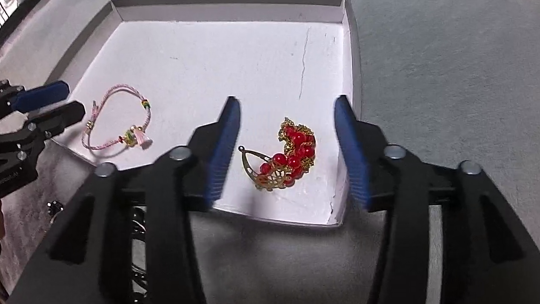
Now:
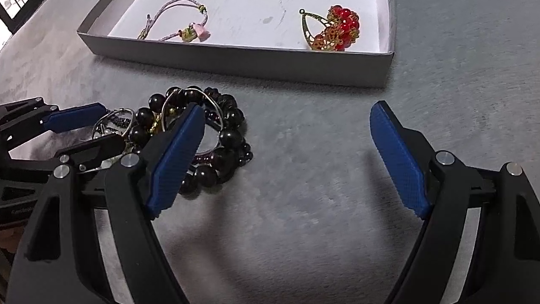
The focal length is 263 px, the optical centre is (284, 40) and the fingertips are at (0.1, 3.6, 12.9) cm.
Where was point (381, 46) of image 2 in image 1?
[334, 197]
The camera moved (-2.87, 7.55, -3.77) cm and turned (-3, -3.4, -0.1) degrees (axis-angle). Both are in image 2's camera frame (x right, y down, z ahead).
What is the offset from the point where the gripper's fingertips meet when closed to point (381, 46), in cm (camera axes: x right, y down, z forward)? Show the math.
In image 1: (334, 197)
Lens distortion: too large to triangulate
Depth ≈ 18.3 cm
Right of the camera ≈ 7.1 cm
Down from the camera ≈ 0.4 cm
Offset = (right, down, depth) − fingertips = (7.1, 0.4, 18.3) − (0.1, 3.6, 12.9) = (7.0, -3.2, 5.4) cm
If I closed now, would that point be between the fingertips? no
